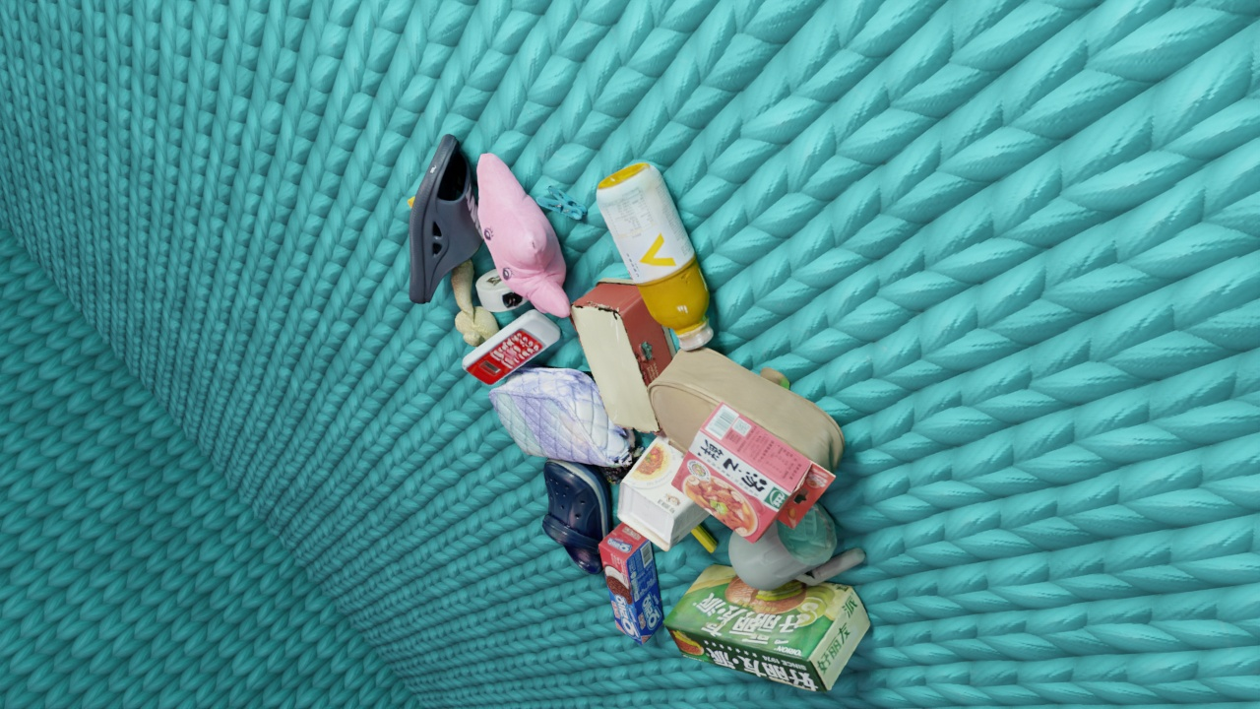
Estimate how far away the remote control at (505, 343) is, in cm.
114.4
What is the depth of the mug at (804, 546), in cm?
102.4
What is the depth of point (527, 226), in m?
0.951
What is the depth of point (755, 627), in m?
1.081
